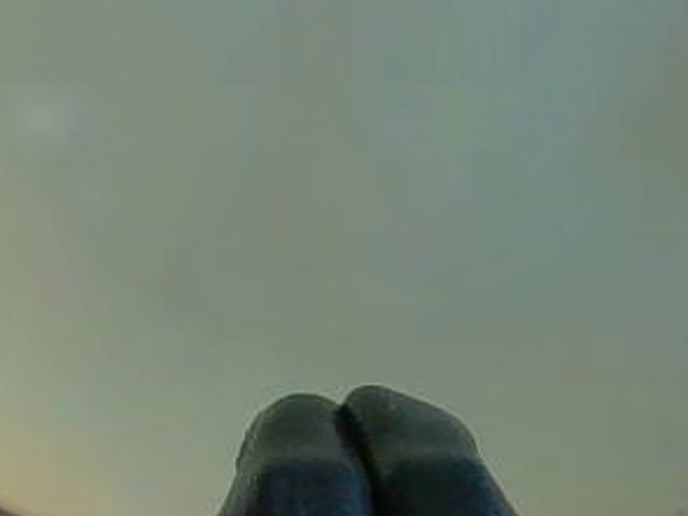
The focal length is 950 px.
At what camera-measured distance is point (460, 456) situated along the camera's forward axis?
7.8 centimetres

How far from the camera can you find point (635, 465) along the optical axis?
0.547 feet

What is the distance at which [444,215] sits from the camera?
180 millimetres

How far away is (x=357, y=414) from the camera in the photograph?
91 millimetres

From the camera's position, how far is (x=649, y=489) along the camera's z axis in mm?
165
